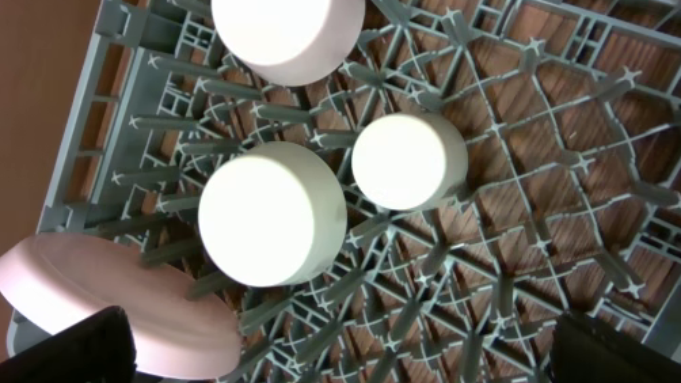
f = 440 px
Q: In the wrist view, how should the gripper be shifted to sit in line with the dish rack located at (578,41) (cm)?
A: Right: 17.3 cm, up: 2.4 cm
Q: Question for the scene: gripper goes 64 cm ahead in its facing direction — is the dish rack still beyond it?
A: Nope
